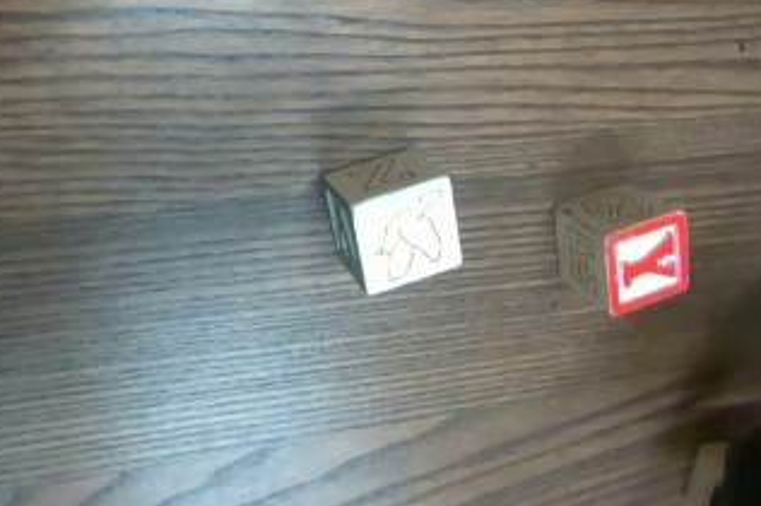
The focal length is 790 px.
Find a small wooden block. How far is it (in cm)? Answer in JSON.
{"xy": [624, 234], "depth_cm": 24.4}
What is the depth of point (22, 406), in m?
0.242
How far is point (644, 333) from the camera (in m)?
0.300
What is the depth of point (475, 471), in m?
0.299
